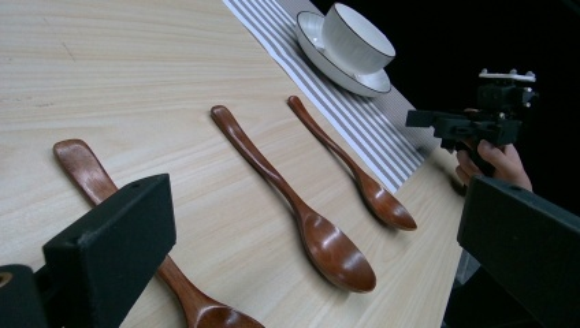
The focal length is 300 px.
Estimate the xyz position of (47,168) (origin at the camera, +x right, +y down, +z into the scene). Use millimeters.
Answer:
(-126, 2, 153)

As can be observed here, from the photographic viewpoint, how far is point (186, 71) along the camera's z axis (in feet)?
0.867

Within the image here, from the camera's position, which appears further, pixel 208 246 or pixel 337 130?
pixel 337 130

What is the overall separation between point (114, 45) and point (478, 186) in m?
0.265

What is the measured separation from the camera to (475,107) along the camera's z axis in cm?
61.1

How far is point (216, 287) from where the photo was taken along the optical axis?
0.531ft

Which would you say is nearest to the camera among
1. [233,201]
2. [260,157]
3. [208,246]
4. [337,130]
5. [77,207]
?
[77,207]

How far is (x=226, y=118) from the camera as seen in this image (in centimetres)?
24.4

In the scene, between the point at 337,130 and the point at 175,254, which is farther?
the point at 337,130

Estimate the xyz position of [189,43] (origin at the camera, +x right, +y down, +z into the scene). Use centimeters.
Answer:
(-10.0, -12.1, 29.4)

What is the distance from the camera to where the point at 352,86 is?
40.7 centimetres

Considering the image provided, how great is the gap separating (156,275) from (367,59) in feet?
1.230

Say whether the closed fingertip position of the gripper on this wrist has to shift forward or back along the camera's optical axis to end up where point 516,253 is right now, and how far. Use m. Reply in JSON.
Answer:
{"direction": "back", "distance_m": 0.040}

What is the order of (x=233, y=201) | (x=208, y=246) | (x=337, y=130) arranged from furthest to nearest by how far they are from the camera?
(x=337, y=130), (x=233, y=201), (x=208, y=246)

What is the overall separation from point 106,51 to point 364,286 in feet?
0.841

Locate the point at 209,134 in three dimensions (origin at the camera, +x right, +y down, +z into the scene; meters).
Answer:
(-0.062, -0.023, 0.231)

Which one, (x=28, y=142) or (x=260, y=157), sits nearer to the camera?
(x=28, y=142)

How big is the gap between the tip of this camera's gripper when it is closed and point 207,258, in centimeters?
9.2

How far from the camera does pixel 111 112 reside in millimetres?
195

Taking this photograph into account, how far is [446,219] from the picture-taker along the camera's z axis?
0.361 m

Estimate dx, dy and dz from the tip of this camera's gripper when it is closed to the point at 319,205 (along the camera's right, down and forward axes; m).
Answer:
(0.015, 0.027, 0.137)

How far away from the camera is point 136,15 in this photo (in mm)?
275

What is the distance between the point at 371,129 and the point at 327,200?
180 millimetres

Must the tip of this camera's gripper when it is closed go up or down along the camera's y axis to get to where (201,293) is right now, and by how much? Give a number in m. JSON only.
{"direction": "down", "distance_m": 0.057}

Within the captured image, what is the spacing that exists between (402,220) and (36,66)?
30.3 cm

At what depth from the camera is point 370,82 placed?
468 millimetres

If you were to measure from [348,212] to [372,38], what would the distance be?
29.8 cm
